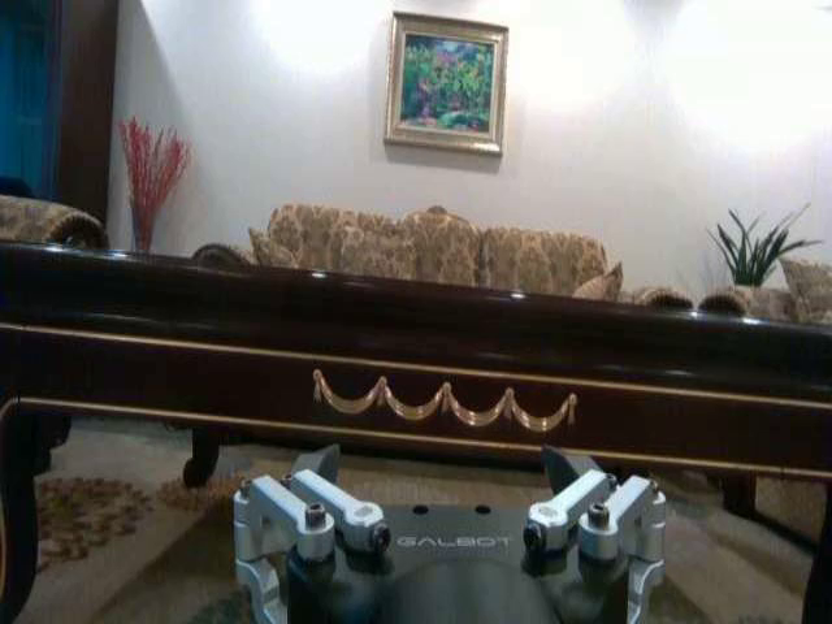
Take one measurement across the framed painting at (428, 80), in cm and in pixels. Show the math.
Actual size ~ 78.9 cm
Opposite edges: (387, 76), (505, 90)
Apparent size = sqrt((505 - 387)**2 + (90 - 76)**2) = 119 px
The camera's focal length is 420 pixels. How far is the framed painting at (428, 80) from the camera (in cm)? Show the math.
Distance = focal length * actual size / apparent size = 420 * 78.9 / 119 = 278.5 cm
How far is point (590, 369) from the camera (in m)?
0.727
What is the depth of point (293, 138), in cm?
278.5
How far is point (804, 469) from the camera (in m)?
0.729
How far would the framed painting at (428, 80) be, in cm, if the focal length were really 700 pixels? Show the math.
Distance = focal length * actual size / apparent size = 700 * 78.9 / 119 = 464.1 cm
